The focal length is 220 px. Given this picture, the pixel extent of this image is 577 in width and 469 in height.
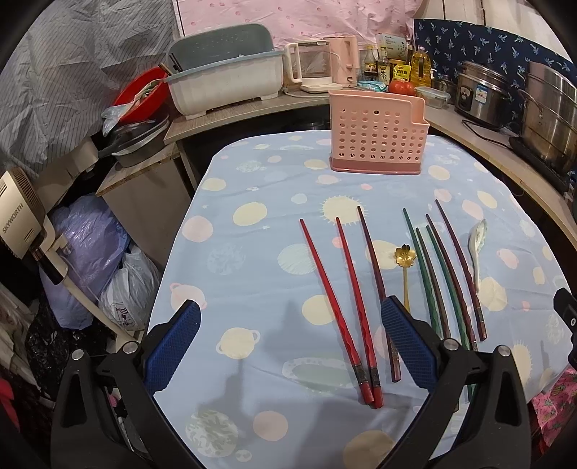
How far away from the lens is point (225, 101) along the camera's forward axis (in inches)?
24.96

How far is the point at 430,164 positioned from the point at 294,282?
0.40 metres

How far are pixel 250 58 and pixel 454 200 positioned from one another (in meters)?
0.68

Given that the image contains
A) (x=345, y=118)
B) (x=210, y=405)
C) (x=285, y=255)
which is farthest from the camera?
(x=345, y=118)

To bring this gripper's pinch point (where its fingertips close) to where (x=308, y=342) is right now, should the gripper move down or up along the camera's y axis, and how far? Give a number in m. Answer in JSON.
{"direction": "down", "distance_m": 0.068}

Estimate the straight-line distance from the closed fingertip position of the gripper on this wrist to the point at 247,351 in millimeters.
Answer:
106

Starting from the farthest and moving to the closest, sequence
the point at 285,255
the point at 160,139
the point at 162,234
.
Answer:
the point at 162,234, the point at 160,139, the point at 285,255

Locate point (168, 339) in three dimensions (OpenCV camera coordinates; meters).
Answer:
(-0.049, 0.043, 0.073)

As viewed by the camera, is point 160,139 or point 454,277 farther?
point 160,139

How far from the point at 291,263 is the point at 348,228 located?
3.63 inches

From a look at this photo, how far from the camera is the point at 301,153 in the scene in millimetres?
462

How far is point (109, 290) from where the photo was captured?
696 millimetres

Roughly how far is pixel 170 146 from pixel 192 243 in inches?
23.54

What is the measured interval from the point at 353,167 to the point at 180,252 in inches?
13.00

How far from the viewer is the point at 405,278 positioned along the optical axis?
22.7 cm

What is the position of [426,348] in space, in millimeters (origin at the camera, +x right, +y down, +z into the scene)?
(51, 43, 63)

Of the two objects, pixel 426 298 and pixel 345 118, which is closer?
pixel 426 298

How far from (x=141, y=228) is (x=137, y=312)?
356 mm

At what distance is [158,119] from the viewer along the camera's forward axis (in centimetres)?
64.3

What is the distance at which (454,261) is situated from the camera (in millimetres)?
231

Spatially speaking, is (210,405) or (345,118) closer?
(210,405)

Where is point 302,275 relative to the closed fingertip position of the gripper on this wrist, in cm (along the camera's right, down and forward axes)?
(1.6, 1.1, 11.7)

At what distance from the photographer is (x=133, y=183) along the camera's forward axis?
623 millimetres

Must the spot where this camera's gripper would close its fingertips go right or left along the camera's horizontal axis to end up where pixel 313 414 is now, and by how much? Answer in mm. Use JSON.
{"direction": "right", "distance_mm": 21}

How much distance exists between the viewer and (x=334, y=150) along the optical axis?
383mm

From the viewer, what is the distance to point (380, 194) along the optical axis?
0.34 meters

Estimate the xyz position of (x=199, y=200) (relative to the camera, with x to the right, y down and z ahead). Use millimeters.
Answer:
(-153, -59, 356)
